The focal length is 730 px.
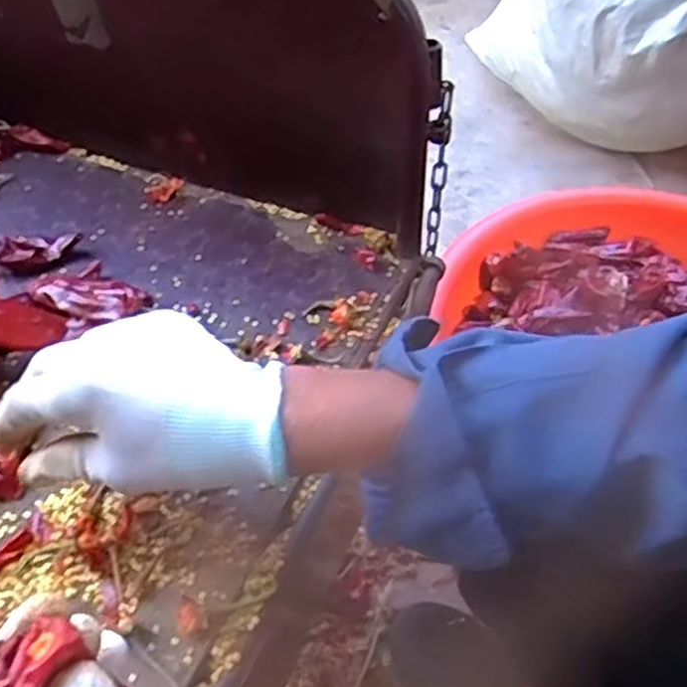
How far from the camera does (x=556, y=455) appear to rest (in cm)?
31.5

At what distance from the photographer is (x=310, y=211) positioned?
0.573 metres

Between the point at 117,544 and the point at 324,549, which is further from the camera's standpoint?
the point at 324,549

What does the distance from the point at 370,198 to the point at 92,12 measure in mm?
237

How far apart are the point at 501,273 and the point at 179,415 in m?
0.583

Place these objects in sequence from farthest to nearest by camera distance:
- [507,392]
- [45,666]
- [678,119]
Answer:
1. [678,119]
2. [507,392]
3. [45,666]

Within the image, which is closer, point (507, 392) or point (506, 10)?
point (507, 392)

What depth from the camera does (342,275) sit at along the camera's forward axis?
1.769 ft

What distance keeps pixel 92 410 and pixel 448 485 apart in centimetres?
16.1

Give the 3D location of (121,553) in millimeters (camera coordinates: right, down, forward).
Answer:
(-115, 109, 406)

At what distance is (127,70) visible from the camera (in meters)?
0.553

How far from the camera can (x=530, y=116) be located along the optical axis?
1.397 metres

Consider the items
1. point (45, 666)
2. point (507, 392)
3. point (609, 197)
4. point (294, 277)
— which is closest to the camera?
point (45, 666)

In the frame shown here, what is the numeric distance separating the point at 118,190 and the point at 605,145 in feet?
3.192

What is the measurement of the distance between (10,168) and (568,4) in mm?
898

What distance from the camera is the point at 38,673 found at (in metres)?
0.227

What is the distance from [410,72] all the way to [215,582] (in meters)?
0.311

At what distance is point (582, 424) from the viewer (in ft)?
1.036

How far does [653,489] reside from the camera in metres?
0.305

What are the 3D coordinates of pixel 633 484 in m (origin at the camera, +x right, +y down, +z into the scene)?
(0.126, 0.061, 0.307)

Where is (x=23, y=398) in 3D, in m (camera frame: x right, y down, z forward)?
(-0.143, 0.024, 0.350)

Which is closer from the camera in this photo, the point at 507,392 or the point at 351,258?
the point at 507,392

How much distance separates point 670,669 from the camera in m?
0.458
